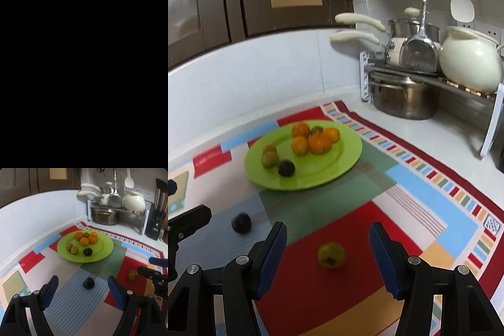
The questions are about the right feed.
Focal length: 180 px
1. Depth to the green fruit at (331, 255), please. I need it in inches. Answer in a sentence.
In camera coordinates, the green fruit at (331, 255) has a depth of 6.2in.
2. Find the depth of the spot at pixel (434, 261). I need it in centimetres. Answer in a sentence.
The spot at pixel (434, 261) lies at roughly 16.0cm from the camera.
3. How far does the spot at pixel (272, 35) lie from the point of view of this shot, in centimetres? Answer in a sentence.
The camera sees the spot at pixel (272, 35) at a depth of 32.7cm.
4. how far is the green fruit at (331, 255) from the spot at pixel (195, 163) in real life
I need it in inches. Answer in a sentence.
The estimated distance from the green fruit at (331, 255) to the spot at pixel (195, 163) is 15.6in.
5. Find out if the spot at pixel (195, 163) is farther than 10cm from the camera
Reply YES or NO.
YES.
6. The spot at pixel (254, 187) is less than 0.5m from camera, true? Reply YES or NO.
YES.
